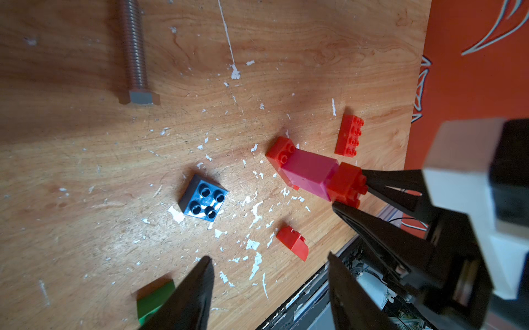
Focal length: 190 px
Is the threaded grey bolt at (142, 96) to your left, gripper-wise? Yes
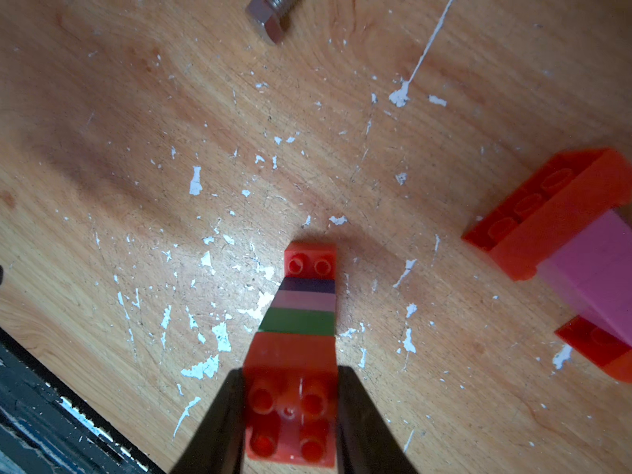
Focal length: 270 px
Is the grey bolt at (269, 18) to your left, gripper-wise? Yes
